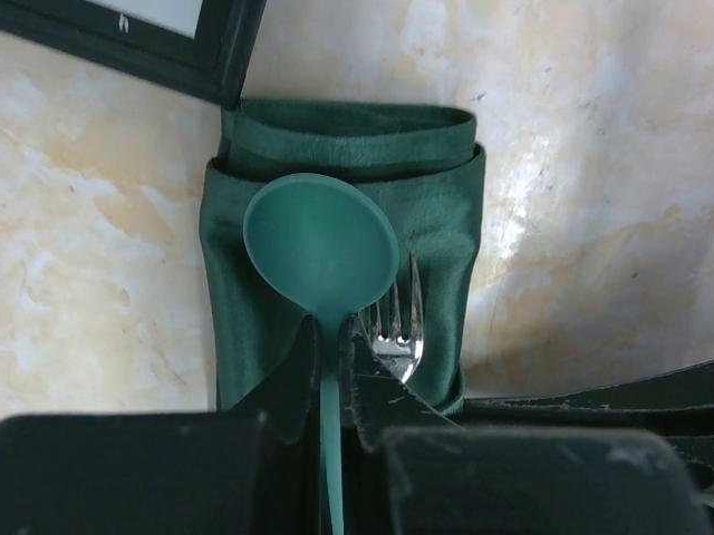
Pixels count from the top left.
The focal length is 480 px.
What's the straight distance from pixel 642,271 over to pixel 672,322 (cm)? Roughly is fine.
Close to 3 centimeters.
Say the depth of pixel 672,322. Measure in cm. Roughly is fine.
The depth is 19 centimeters.
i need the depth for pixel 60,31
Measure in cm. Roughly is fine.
Pixel 60,31 sits about 12 centimeters away.
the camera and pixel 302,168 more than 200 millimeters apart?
No
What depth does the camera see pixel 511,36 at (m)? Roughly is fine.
Roughly 0.15 meters from the viewpoint.
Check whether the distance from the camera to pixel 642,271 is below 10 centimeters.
No
